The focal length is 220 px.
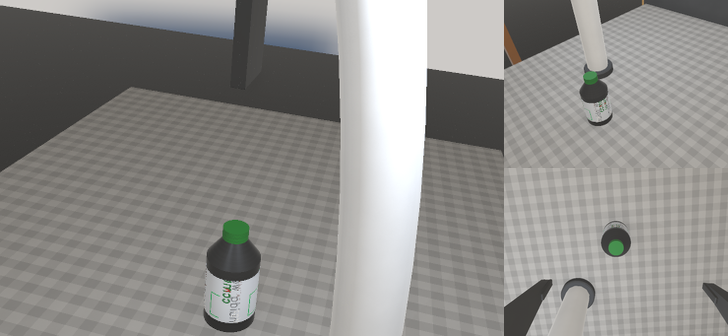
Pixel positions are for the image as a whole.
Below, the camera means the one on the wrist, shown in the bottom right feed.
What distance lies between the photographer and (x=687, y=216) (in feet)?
1.800

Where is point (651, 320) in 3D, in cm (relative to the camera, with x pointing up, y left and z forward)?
(-19.5, -10.1, 63.8)

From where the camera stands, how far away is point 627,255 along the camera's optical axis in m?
0.579

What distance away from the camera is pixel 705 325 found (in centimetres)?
64.4

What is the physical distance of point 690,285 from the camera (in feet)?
1.986

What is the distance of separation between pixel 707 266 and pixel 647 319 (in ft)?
0.729

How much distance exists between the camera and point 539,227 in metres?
0.555

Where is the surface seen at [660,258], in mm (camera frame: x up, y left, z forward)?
(-16, -116, 581)

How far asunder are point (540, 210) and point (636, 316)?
38.4 centimetres

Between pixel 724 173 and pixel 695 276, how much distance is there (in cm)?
26.2

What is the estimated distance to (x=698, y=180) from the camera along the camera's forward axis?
0.523 m

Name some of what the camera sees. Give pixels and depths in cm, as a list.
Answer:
- bottle [615, 239]: 44.6 cm

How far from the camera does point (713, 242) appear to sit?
1.866ft

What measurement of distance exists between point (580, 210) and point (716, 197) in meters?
0.326

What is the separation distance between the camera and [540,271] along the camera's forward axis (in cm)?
59.1
